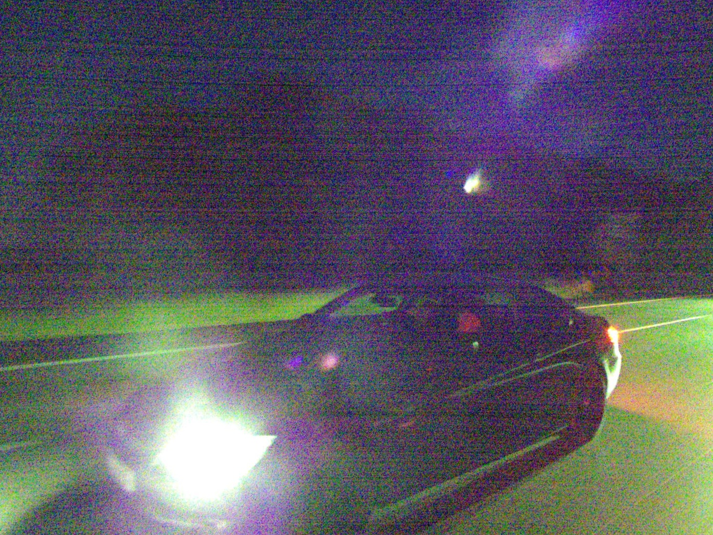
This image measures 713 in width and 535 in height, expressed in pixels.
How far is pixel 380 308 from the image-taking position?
4719mm

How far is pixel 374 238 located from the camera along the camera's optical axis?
28.0m

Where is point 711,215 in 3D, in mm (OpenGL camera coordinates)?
(46008, 6452, -64198)

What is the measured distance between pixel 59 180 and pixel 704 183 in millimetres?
83981

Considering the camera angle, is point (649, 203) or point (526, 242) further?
point (649, 203)

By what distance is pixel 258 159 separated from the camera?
968 inches

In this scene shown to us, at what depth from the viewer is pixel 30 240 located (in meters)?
23.8

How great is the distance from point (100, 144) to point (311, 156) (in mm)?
9075

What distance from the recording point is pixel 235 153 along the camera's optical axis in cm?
2554

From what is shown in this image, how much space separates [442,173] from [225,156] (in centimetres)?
1260

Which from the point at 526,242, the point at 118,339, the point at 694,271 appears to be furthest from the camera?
the point at 694,271

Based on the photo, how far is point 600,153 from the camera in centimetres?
4391

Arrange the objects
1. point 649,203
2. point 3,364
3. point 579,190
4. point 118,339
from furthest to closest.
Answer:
point 649,203, point 579,190, point 118,339, point 3,364

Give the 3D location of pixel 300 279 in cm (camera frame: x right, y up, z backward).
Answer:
(-283, -60, -2569)

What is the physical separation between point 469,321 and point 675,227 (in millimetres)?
62986

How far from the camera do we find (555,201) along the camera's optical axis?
138 ft

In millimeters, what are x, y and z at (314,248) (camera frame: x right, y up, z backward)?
(-2195, 975, -26831)

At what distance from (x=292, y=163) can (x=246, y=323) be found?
44.8 feet

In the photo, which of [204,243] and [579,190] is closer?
[204,243]

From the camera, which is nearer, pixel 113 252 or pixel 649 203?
pixel 113 252

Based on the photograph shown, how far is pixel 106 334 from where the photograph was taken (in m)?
11.2

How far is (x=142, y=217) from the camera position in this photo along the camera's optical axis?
871 inches

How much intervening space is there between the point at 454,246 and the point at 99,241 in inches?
858
